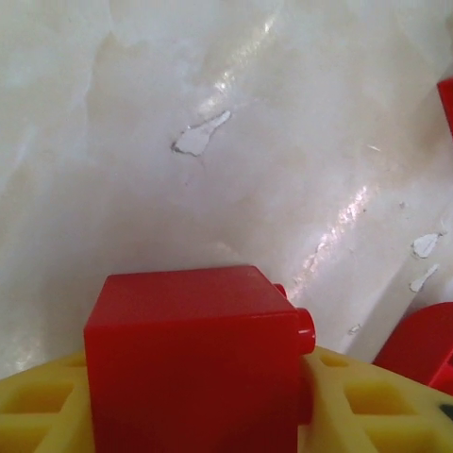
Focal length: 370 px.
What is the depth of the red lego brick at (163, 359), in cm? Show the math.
Actual span ≈ 3.8 cm
Opposite edges: (87, 359), (299, 359)
Span in pixels = 299 - 87 = 212 px
Depth = focal length × actual span / span in pixels = 370 × 3.8 / 212 = 6.6 cm
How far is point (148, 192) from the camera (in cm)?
9.2
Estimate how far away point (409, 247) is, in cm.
10.5
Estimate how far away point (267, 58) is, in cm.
9.1
